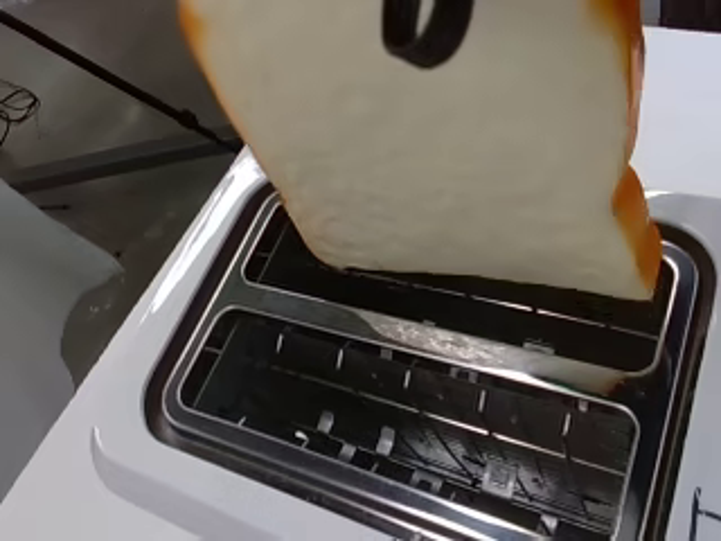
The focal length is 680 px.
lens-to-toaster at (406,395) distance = 22.6 centimetres.
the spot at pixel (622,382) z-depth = 18.6 centimetres.
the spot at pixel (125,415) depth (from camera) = 22.8 centimetres.
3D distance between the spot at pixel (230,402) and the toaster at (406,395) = 6.3 centimetres.
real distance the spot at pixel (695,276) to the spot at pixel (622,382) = 3.7 centimetres.
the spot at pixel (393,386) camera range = 22.7 centimetres.
